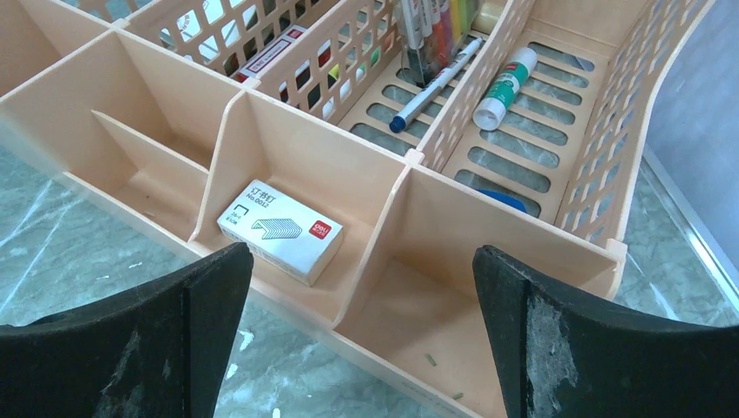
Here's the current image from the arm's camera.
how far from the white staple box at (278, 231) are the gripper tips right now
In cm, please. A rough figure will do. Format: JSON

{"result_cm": 5}

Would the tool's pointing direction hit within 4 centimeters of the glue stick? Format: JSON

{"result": false}

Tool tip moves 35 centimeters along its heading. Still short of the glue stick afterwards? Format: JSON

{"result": false}

